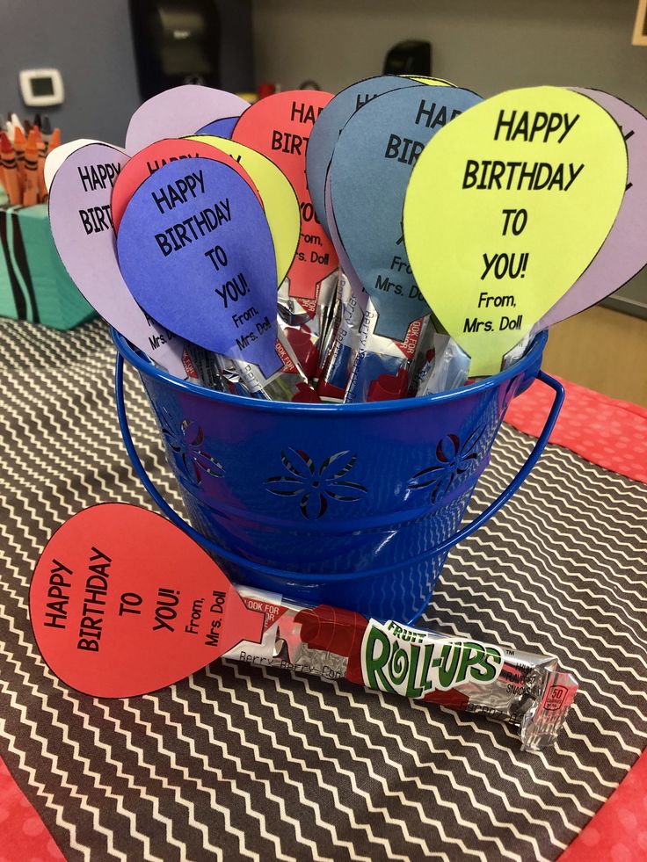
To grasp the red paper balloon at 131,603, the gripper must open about 7.5 cm.
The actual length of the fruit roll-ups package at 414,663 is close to 13.6 cm.
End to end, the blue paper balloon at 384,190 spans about 9.2 cm.
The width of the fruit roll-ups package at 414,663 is 2.7 cm.
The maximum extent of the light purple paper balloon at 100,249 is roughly 8.7 cm.
